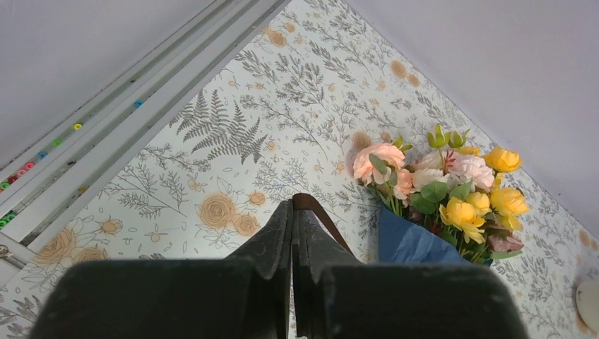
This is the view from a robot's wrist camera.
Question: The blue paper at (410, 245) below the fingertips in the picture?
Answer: yes

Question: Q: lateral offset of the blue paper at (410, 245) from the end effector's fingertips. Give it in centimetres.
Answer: right by 15.0 cm

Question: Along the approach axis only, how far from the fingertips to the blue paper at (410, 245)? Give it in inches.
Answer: ~4.2 in

